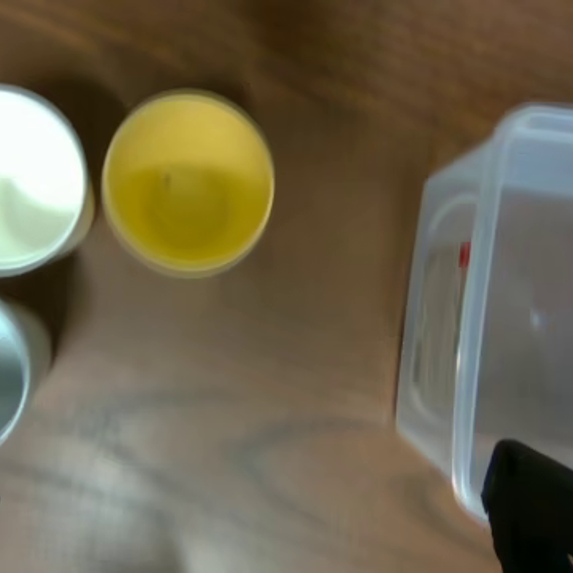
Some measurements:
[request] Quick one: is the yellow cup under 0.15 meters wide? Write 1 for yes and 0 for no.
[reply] 1
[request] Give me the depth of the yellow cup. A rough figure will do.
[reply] 0.31 meters
